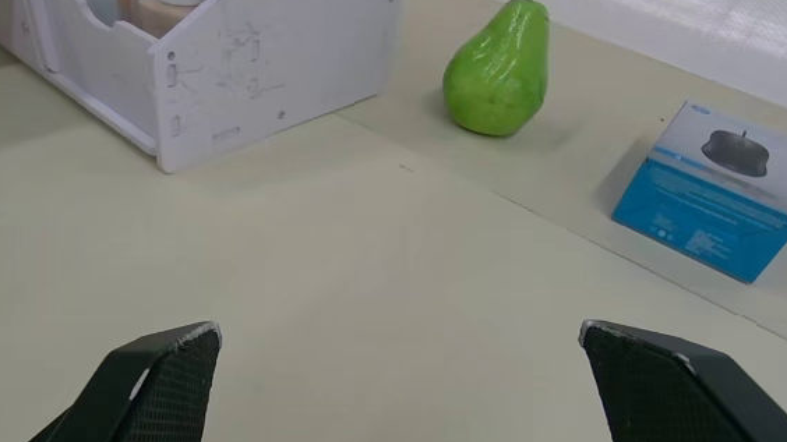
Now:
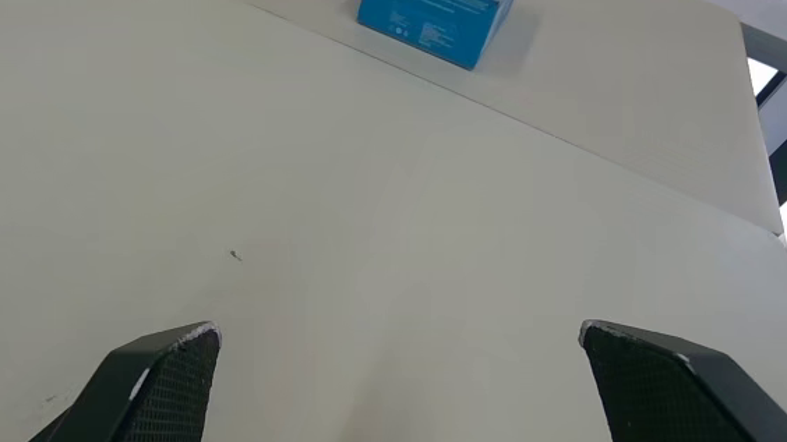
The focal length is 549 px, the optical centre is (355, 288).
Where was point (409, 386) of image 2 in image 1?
out of view
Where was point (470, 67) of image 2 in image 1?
[748, 281]
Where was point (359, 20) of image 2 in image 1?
[614, 217]
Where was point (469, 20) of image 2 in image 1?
[757, 235]
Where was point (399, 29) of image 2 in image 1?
[663, 232]
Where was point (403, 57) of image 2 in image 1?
[668, 265]
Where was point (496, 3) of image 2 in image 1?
out of view
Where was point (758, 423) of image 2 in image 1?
on the gripper
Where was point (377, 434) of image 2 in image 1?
out of view
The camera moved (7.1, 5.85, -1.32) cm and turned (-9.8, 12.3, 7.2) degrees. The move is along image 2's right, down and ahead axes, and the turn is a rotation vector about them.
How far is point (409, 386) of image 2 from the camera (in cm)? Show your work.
Match in image 1: out of view, so can't triangulate
Depth by eye ≈ 18.9 cm
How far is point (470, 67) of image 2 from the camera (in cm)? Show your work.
Match in image 1: (748, 281)
Lens distortion: small
With the camera's turn undone = (748, 281) rotated by (9.8, -12.3, -7.2) degrees = (589, 154)
Shift in x = 589 - 470 = 119 px
Pixels from centre = 589 - 355 = 234 px
Depth = (focal length * move right - pixels from centre * move ahead) / shift = (549 * 7.1 - 234 * (-1.32)) / 119 = (3897.9 - (-308.88)) / 119 = 4206.78 / 119 = 35.4 cm
